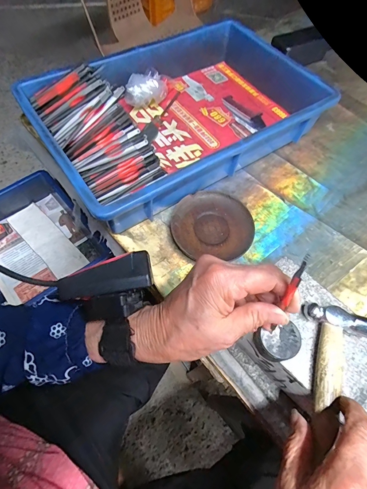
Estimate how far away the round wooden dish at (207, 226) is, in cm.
38.5
